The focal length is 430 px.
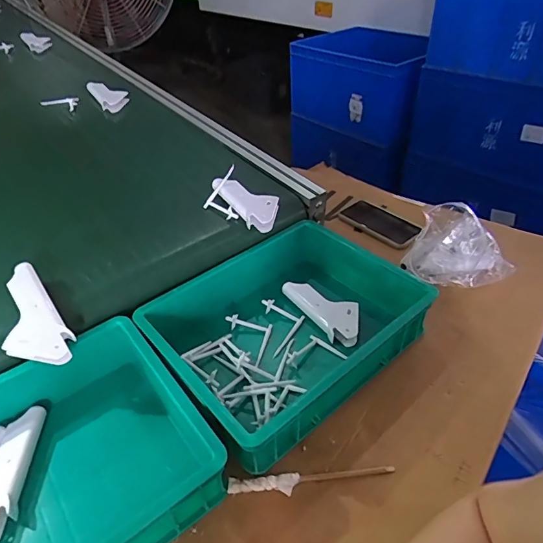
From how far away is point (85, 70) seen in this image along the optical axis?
1.25 meters

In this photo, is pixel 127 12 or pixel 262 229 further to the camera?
pixel 127 12

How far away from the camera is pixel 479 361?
0.61 m

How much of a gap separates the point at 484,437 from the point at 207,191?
1.776 ft

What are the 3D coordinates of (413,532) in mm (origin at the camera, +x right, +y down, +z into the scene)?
(147, 271, 453)

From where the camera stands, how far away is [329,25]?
2.53 metres

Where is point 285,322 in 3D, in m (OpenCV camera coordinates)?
(0.020, 0.078, 0.660)

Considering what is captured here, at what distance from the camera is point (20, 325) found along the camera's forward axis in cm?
50.7

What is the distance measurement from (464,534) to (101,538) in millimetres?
351

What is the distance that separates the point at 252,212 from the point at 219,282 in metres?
0.12

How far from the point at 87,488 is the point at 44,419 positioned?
10.7 cm

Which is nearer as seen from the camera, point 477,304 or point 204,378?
point 204,378

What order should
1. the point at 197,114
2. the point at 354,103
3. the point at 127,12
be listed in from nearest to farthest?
the point at 197,114
the point at 127,12
the point at 354,103

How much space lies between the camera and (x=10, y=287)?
0.54 metres

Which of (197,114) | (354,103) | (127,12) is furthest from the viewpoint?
(354,103)

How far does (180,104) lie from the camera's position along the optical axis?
3.251 ft

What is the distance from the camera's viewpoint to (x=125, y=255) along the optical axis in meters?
0.63

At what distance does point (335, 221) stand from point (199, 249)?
32.4 centimetres

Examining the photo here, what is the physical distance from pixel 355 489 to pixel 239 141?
65.2 centimetres

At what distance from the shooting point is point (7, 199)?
2.416 feet

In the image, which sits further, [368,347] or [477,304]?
[477,304]

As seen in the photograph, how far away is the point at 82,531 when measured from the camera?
1.482 feet

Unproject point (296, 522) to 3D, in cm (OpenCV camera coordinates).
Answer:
(2.6, 26.4, 45.6)
